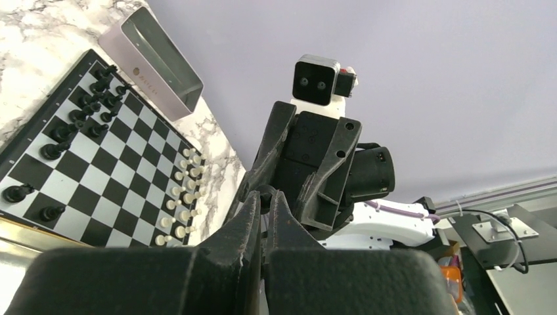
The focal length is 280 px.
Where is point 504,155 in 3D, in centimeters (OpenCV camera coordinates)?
(58.3, -1.5, 73.3)

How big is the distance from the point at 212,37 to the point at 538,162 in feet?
2.903

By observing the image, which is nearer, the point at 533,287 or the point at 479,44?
the point at 479,44

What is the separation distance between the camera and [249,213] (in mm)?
108

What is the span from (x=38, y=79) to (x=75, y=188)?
0.150 metres

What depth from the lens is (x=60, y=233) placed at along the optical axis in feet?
1.029

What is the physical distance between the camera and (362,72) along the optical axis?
0.670m

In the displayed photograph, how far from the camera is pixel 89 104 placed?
1.175 feet

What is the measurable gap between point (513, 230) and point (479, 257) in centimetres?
10.9

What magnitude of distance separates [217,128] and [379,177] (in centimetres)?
51.2

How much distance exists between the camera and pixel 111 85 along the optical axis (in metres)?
0.440

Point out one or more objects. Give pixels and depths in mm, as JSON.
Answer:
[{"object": "silver tin", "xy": [157, 59], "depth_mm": 589}]

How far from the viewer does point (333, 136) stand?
24.9 centimetres

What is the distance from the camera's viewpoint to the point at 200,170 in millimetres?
553

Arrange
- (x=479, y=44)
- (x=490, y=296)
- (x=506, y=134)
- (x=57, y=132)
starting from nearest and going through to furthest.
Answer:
1. (x=57, y=132)
2. (x=479, y=44)
3. (x=506, y=134)
4. (x=490, y=296)

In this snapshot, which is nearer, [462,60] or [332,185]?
[332,185]

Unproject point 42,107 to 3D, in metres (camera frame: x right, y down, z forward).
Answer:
(-0.287, -0.064, 0.338)

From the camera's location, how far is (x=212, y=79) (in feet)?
2.393
